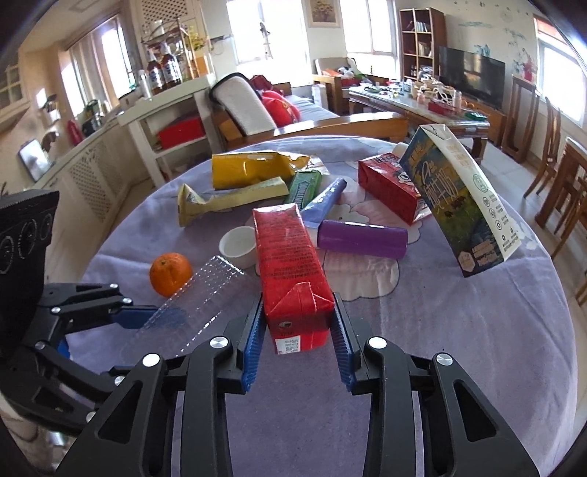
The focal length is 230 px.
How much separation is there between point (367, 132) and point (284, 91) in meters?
2.008

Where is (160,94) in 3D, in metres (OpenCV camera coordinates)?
(-0.605, -0.690, 0.720)

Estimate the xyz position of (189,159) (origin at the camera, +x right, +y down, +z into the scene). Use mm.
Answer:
(-680, -569, 1280)

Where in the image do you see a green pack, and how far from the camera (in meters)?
(305, 187), 0.249 meters

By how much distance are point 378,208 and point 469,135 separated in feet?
6.255

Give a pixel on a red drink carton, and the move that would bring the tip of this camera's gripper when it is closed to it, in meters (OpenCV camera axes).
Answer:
[290,268], offset (-0.003, -0.026, -0.014)

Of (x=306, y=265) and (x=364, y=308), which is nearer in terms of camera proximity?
(x=306, y=265)

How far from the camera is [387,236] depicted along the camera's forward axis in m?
0.177

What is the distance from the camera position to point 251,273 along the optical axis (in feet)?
0.677

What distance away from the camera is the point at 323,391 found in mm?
126

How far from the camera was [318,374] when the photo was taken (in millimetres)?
135

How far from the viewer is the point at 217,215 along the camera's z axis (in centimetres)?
26.5

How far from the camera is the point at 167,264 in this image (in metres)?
0.171

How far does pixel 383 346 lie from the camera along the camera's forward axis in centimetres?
7.2

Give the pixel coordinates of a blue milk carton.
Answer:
(462, 206)

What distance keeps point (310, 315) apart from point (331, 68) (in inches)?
145.72

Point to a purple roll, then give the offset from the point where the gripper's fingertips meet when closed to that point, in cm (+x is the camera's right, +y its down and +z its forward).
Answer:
(361, 239), offset (5.4, -4.3, 5.3)

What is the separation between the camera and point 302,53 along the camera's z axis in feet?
7.986

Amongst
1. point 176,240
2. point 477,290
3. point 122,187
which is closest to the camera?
point 477,290

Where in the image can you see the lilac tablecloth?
[440, 349]

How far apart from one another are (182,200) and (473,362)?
1.056 feet

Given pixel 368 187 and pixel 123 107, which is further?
pixel 123 107

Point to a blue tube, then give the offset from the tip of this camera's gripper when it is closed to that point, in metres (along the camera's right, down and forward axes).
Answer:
(327, 202), offset (0.031, -0.081, 0.095)
